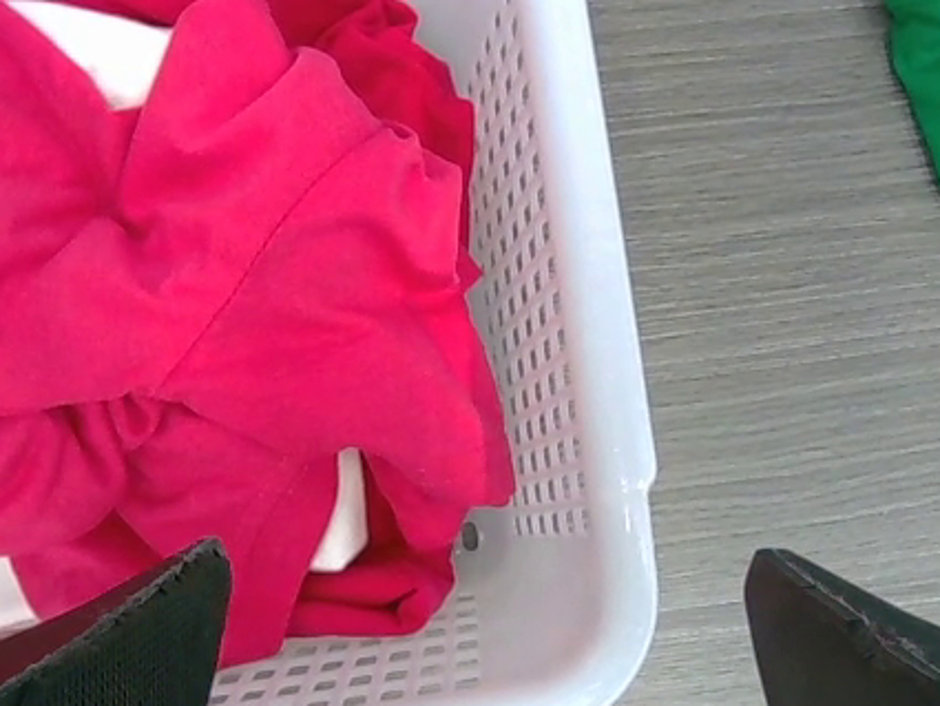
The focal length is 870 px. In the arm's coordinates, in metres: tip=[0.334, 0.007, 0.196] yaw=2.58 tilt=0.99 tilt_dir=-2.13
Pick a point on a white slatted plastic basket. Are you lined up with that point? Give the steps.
White slatted plastic basket: at (540, 640)
Going straight down, the gripper lands at: (499, 559)
Gap right in the image ≈ 0.012 m
Gap up in the image ≈ -0.022 m
Image right, in the arm's axes = (cos(yaw), sin(yaw)) = (cos(2.58), sin(2.58)) = (-0.846, 0.533)
Image up, in the arm's axes = (-sin(yaw), cos(yaw)) = (-0.533, -0.846)
Move = gap right × image right + gap up × image up = 0.012 × (-0.846, 0.533) + (-0.022) × (-0.533, -0.846) = (0.002, 0.025) m
New position = tip + move = (0.334, 0.007) + (0.002, 0.025) = (0.336, 0.032) m
Distance to move = √(0.002² + 0.025²) = 0.025 m
Lined up (within 0.02 m)? 0.025 ≥ 0.02, so no
